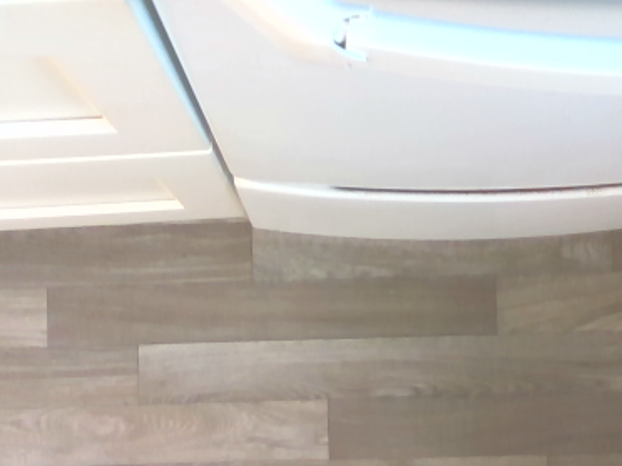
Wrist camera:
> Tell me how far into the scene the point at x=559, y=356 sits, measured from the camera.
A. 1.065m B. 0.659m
A.
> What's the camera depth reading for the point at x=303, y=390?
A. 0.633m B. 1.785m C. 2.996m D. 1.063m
D.
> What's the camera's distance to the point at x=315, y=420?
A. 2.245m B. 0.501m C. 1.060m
C.
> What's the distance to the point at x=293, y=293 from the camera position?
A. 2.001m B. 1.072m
B.
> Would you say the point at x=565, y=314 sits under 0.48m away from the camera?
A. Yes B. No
B.
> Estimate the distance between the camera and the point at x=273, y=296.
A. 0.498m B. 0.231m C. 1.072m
C.
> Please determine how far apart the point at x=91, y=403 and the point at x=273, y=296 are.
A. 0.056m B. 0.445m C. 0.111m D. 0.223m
D.
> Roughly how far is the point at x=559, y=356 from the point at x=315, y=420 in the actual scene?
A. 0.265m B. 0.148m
A.
